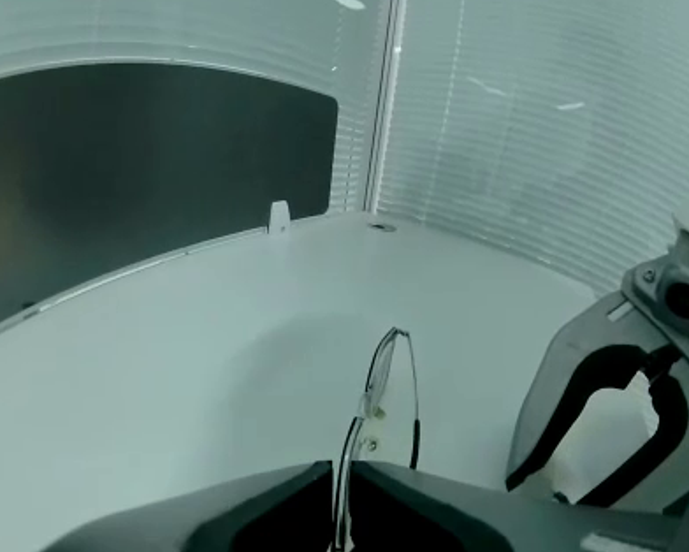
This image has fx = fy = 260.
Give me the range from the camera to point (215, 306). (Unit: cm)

25.4

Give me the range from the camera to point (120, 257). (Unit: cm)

28.1

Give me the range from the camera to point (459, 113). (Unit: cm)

59.6

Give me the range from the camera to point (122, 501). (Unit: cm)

8.1

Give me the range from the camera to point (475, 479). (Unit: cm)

12.0

